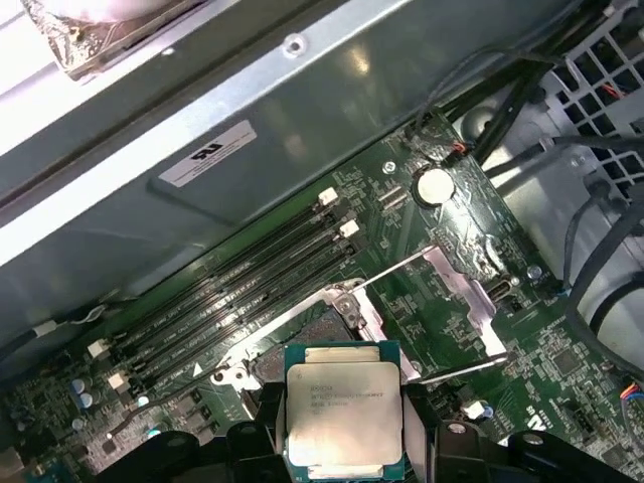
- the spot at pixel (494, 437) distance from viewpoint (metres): 0.22
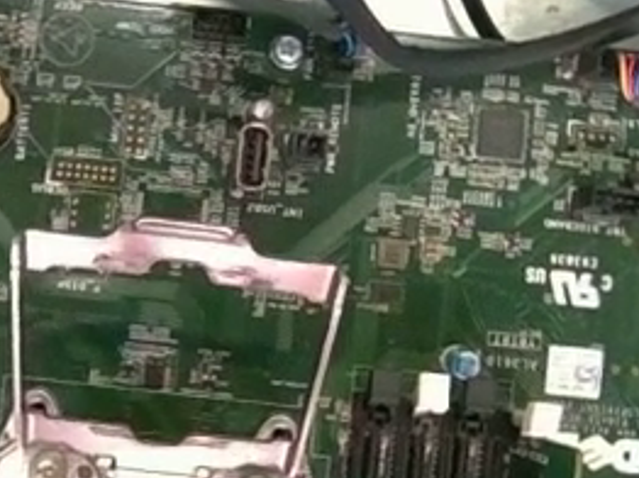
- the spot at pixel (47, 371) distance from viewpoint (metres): 0.21
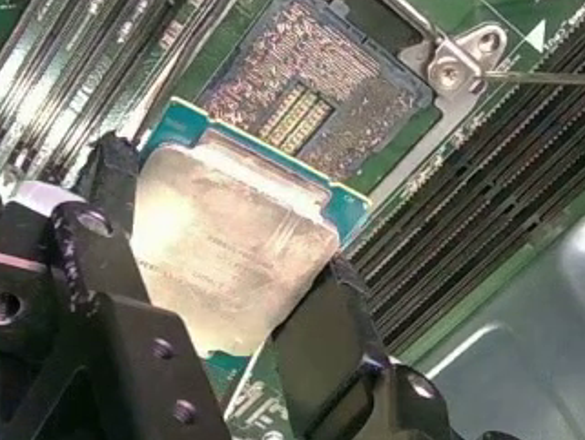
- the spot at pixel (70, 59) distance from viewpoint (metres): 0.19
